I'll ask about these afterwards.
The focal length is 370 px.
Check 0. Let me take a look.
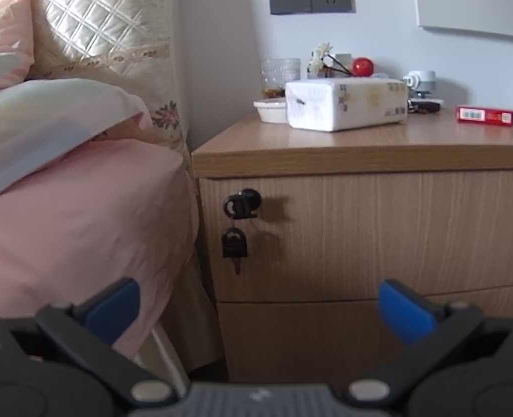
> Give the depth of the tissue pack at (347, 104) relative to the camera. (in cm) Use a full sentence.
From the lens, the tissue pack at (347, 104) is about 39.4cm away.
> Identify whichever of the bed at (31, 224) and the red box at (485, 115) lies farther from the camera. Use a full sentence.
Comparing the bed at (31, 224) with the red box at (485, 115), the object at greater depth is the red box.
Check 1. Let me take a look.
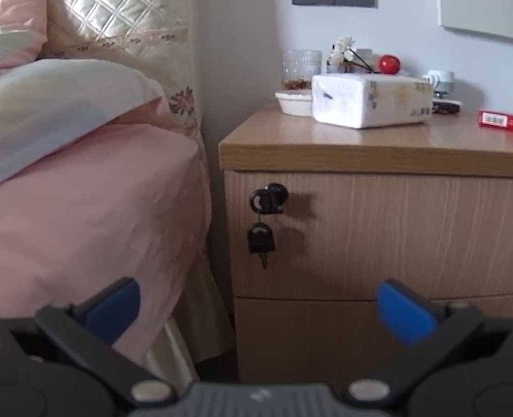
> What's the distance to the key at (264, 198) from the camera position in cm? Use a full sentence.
The key at (264, 198) has a depth from the camera of 33.4cm.
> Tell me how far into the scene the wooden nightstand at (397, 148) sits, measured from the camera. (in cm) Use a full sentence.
From the lens, the wooden nightstand at (397, 148) is about 31.1cm away.
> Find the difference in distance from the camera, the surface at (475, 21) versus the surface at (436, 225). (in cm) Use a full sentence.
Seen from the camera, the surface at (475, 21) lies further off than the surface at (436, 225) by about 28.0cm.
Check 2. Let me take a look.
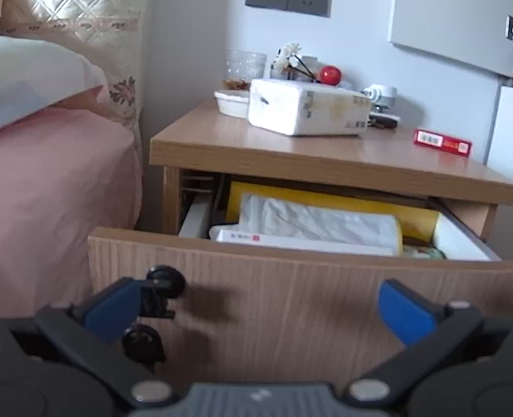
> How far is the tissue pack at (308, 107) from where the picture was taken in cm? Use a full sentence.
From the lens, the tissue pack at (308, 107) is about 39.9cm away.
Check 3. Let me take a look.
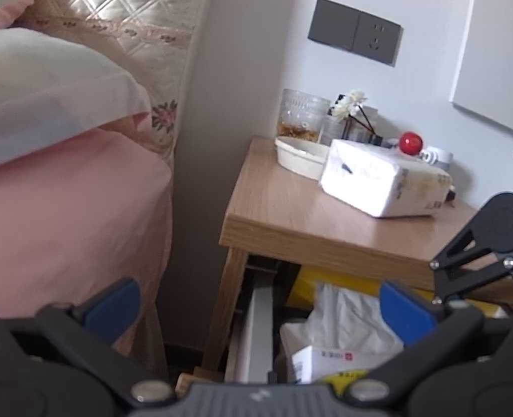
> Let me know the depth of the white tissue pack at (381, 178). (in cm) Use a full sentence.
The z-distance from the camera to the white tissue pack at (381, 178) is 33.4cm.
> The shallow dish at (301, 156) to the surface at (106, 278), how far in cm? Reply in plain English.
Straight-line distance, the shallow dish at (301, 156) to the surface at (106, 278): 25.8cm.
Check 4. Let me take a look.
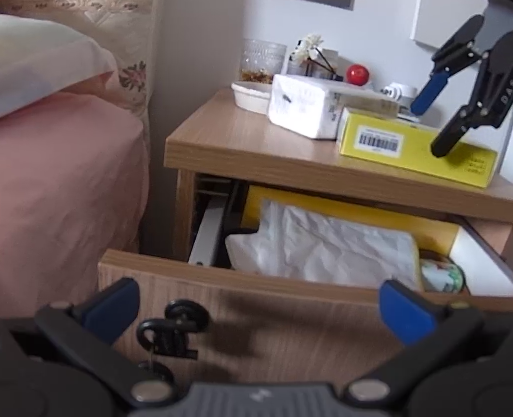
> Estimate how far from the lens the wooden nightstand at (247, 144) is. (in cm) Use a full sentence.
Along the camera's viewing axis, the wooden nightstand at (247, 144) is 32.3cm out.
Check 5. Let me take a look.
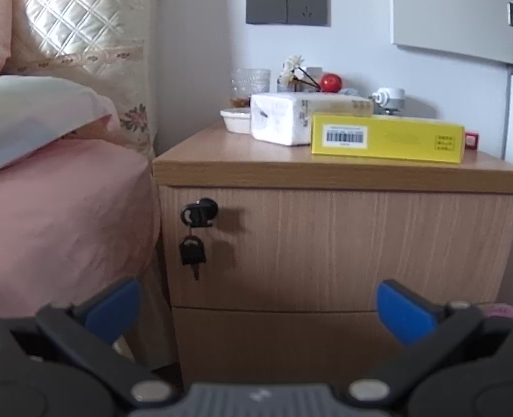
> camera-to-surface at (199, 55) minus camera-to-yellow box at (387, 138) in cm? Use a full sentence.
Measured from the camera, the surface at (199, 55) sits behind the yellow box at (387, 138) by 38.3cm.
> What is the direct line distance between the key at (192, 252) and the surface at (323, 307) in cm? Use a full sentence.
The estimated distance from the surface at (323, 307) to the key at (192, 252) is 15.6cm.
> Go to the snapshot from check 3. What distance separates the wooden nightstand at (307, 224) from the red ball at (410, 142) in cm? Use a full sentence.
The wooden nightstand at (307, 224) and the red ball at (410, 142) sit about 22.0cm from each other.
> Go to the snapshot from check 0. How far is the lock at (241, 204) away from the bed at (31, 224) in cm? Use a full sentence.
The bed at (31, 224) lies at a distance from the lock at (241, 204) of about 19.7cm.
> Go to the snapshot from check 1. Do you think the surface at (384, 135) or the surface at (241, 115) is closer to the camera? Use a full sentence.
Between the surface at (384, 135) and the surface at (241, 115), the one that comes first in depth is the surface at (384, 135).
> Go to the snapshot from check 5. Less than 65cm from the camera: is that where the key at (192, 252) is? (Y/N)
Y
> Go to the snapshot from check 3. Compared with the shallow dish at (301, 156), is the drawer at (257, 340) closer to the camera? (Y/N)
Y
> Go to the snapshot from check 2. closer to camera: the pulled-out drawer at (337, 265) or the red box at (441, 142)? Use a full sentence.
Looking at the pulled-out drawer at (337, 265) and the red box at (441, 142), the camera sits closer to the pulled-out drawer.
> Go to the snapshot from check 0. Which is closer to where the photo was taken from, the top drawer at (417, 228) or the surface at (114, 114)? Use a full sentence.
Of the top drawer at (417, 228) and the surface at (114, 114), nearest the camera position is the top drawer at (417, 228).
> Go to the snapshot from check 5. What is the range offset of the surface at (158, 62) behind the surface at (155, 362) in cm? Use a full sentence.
The surface at (158, 62) is more remote from the camera than the surface at (155, 362) by 17.0cm.
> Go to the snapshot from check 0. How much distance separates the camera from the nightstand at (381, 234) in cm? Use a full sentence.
The range from the camera to the nightstand at (381, 234) is 35.8cm.
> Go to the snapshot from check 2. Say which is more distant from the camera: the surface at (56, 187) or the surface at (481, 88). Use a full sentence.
Measured from the camera, the farther of the surface at (56, 187) and the surface at (481, 88) is the surface at (481, 88).
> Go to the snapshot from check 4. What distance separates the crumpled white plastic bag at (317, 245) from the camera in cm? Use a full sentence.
Measured from the camera, the crumpled white plastic bag at (317, 245) is 35.5cm away.
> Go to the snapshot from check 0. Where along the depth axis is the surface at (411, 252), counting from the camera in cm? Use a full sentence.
The range from the camera to the surface at (411, 252) is 36.2cm.
